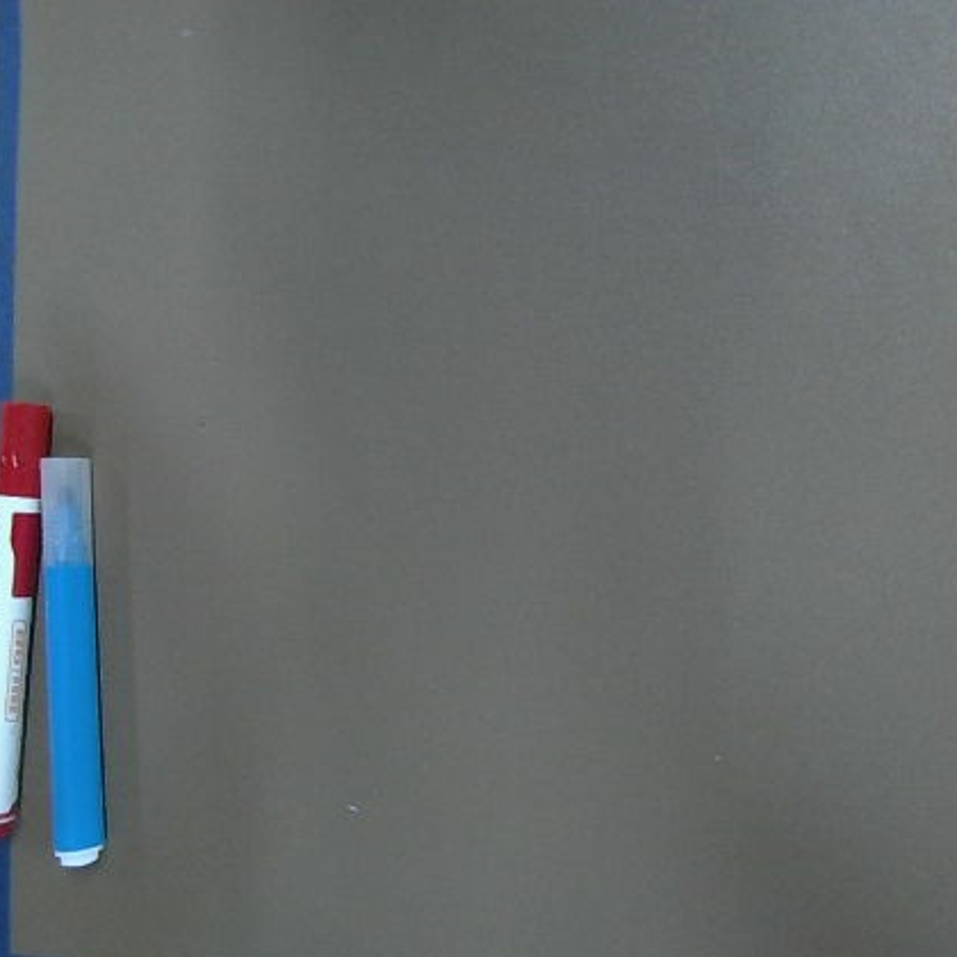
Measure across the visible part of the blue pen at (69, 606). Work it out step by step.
True size ≈ 13.2 cm
Endpoints: (63, 458), (80, 863)
Apparent size = √((80 - 63)² + (863 - 458)²) = 405 px
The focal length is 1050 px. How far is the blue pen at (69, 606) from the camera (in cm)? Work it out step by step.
Distance from the camera = focal length × true size / apparent size = 1050 × 13.2 / 405 = 34.2 cm
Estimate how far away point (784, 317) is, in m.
0.310
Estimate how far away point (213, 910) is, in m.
0.345
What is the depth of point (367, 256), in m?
0.332
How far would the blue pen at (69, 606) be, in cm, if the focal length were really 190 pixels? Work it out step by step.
Distance from the camera = focal length × true size / apparent size = 190 × 13.2 / 405 = 6.2 cm
